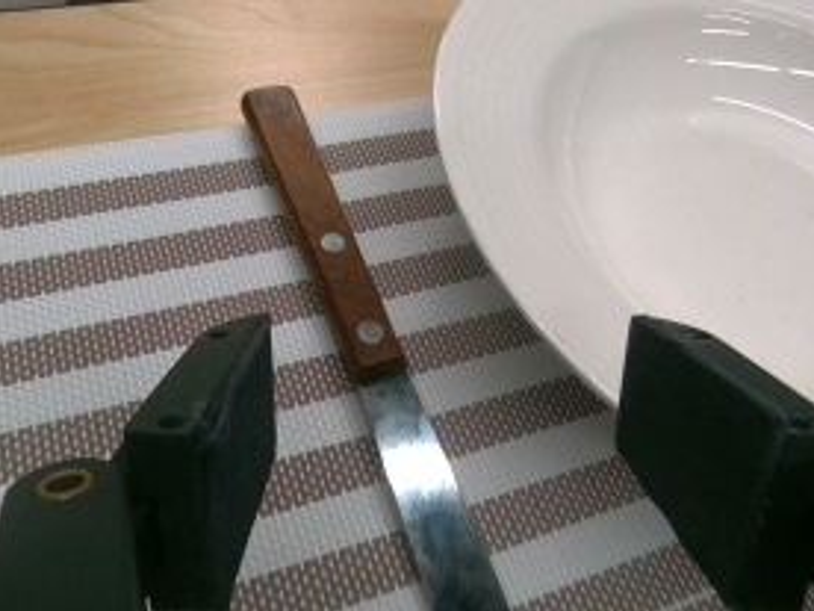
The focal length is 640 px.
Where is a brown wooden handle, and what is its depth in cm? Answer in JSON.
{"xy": [373, 352], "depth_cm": 14.7}
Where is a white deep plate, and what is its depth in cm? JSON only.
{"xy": [729, 160], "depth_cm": 20.0}
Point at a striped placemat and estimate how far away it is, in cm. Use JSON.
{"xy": [45, 264], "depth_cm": 15.8}
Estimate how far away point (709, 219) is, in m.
0.187
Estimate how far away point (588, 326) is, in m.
0.131
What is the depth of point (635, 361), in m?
0.096
